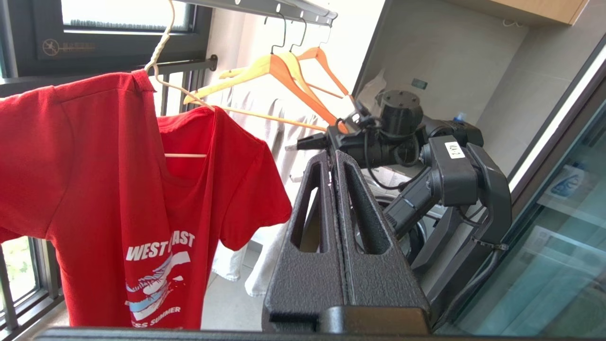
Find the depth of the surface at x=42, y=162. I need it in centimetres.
~35.3 centimetres
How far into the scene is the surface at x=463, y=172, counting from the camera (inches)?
~7.6 inches
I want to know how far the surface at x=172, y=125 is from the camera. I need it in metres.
~0.460 metres
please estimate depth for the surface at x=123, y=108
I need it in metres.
~0.383 metres
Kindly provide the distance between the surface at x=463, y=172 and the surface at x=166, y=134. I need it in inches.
~15.7 inches
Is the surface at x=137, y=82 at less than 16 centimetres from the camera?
no
